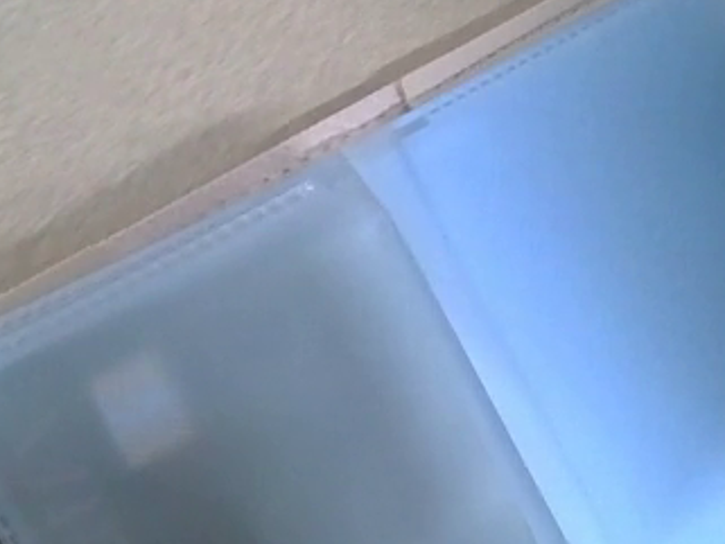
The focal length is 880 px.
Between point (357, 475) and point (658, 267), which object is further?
point (658, 267)

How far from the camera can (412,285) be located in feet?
0.364

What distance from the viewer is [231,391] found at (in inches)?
3.90

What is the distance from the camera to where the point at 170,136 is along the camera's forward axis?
4.26 inches

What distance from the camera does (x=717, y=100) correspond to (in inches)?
5.24

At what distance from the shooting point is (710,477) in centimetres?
12.4

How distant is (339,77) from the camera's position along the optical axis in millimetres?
117

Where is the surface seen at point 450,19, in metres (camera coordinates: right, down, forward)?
(0.012, -0.035, 0.123)

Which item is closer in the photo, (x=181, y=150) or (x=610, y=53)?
(x=181, y=150)

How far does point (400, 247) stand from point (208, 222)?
0.024 meters

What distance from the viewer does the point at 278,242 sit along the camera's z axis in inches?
4.12

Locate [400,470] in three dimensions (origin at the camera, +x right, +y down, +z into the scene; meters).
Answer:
(0.004, 0.023, 0.104)

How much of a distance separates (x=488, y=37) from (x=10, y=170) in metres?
0.067

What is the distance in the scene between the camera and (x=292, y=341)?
102mm

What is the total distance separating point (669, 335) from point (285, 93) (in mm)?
62

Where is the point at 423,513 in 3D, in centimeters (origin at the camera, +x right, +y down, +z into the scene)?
(0.7, 2.9, 10.5)

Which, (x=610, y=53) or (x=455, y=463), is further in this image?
(x=610, y=53)

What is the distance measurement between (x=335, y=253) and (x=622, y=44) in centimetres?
5.5

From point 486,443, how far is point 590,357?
0.020 meters

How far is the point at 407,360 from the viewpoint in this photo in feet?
0.354
